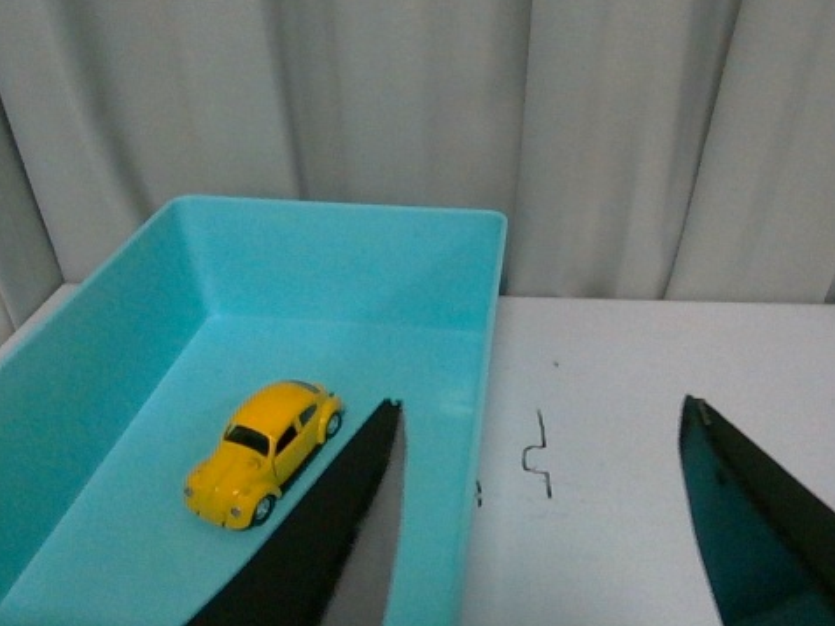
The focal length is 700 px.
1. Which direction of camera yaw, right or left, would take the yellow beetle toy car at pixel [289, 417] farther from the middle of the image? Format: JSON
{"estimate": "right"}
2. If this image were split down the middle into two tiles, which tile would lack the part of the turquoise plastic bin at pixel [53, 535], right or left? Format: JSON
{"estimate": "right"}
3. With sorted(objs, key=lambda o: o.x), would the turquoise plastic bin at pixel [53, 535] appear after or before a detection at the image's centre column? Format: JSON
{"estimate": "before"}
